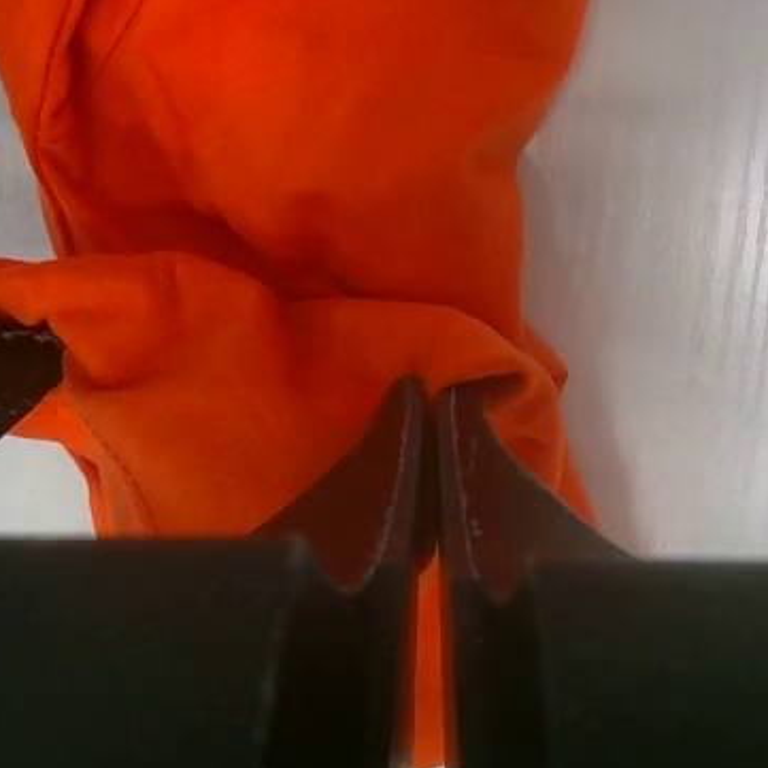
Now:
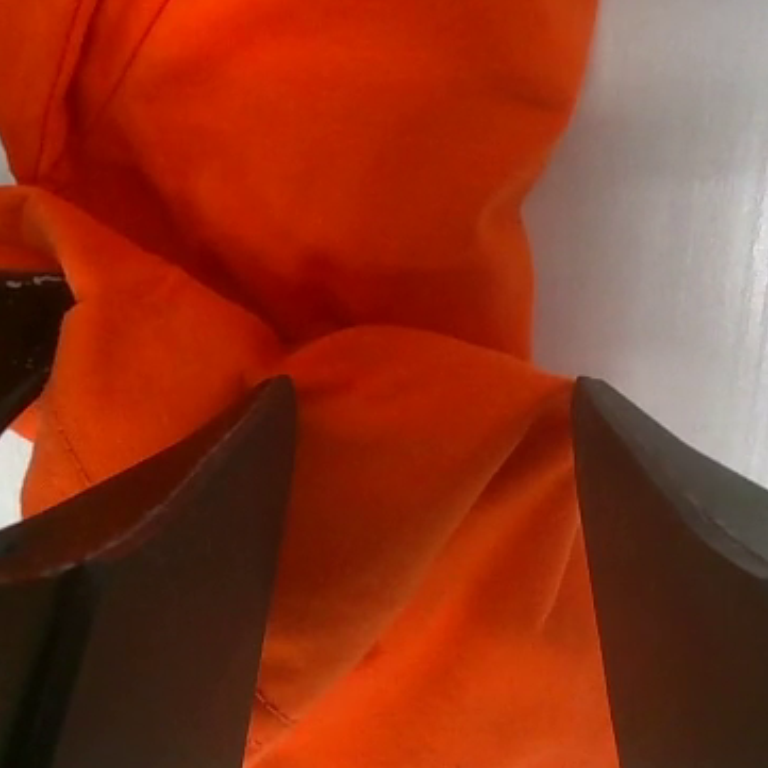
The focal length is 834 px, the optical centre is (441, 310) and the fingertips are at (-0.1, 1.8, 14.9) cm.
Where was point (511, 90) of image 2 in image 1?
[507, 37]
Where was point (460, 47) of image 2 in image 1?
out of view
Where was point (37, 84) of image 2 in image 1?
[41, 30]
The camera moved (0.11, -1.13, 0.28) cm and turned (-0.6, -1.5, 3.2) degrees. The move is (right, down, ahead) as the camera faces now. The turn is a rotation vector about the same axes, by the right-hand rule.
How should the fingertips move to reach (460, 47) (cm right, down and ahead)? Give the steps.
Match in image 1: out of view, so can't triangulate
Estimated depth ≈ 18.6 cm
Right of the camera = (x - centre x) · depth / focal length = (460 - 441) · 18.6 / 834 = 0.4 cm
Down from the camera = (y - centre y) · depth / focal length = (47 - 310) · 18.6 / 834 = -5.9 cm
From the fingertips = (right, down, depth) - fingertips = (0.4, -5.9, 18.6) - (-0.1, 1.8, 14.9) = (0.5, -7.7, 3.7) cm
Would the fingertips close on that exact spot? no
